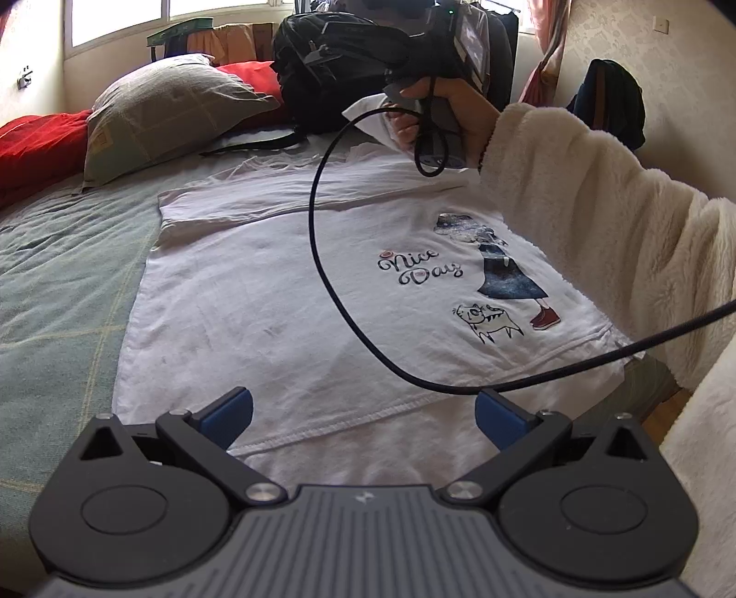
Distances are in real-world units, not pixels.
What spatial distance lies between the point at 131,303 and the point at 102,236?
19.2 cm

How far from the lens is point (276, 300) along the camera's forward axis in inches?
10.51

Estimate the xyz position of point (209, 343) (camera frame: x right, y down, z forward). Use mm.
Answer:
(-112, 24, 230)

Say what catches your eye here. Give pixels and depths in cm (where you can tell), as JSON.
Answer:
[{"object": "black backpack", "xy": [340, 69], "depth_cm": 56.2}, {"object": "red blanket", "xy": [37, 142]}, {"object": "white T-shirt", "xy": [276, 295], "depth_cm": 27.2}, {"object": "grey pillow", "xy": [169, 115], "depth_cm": 53.5}, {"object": "black cable", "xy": [317, 257]}, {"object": "shirt", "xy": [372, 129]}]

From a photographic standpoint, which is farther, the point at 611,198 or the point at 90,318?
the point at 90,318

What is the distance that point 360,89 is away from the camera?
588 millimetres

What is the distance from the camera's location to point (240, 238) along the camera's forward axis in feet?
1.091

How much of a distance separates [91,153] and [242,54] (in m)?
1.297

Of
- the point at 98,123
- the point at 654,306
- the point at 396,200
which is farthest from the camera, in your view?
the point at 98,123

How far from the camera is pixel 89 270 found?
0.953ft

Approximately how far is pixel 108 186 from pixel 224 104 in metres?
0.287

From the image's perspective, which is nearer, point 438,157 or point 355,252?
point 438,157

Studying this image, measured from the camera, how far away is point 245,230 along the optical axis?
342mm

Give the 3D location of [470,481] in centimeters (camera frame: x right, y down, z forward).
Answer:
(2.2, 3.5, 6.2)

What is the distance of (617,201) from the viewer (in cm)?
18.2

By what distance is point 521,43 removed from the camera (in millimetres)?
1553

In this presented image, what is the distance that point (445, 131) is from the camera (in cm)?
26.0

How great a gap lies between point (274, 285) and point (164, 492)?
0.783ft
